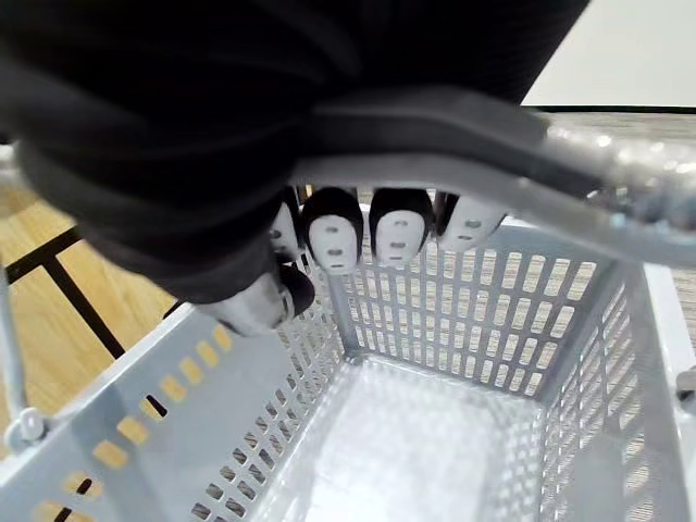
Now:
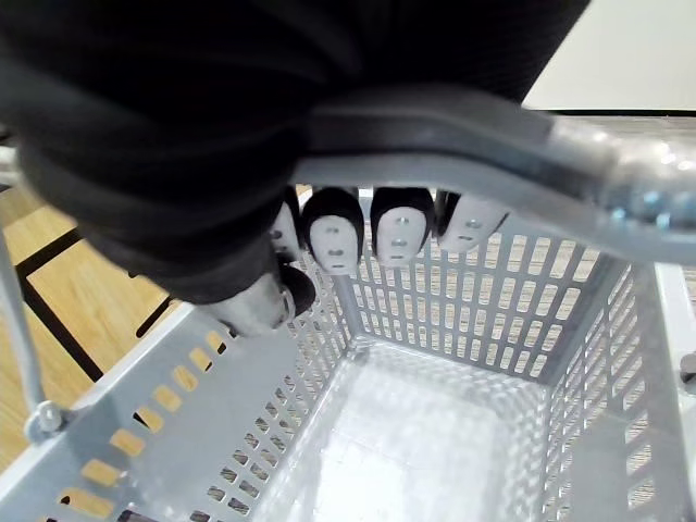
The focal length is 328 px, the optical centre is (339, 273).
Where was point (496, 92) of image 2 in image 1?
on the gripper
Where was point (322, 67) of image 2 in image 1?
on the gripper
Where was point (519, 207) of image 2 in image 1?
on the gripper
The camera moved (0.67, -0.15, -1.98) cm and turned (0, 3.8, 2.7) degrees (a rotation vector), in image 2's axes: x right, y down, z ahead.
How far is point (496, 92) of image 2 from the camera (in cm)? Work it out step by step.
In image 1: it moves with the camera, so can't triangulate
Depth ≈ 5.8 cm
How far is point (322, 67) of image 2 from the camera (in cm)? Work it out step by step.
In image 1: it moves with the camera, so can't triangulate
Depth ≈ 5.2 cm
